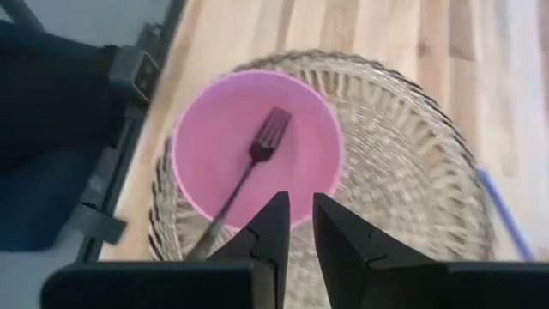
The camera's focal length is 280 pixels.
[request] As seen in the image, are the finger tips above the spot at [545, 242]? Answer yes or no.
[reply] Yes.
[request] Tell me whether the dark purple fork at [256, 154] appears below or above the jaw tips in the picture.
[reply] Above.
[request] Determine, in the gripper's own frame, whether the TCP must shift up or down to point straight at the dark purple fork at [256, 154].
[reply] down
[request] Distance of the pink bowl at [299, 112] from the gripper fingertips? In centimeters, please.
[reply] 18.5
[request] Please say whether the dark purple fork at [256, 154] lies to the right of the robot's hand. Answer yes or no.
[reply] No.
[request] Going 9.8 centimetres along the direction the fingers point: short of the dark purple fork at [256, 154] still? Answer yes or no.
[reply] Yes.
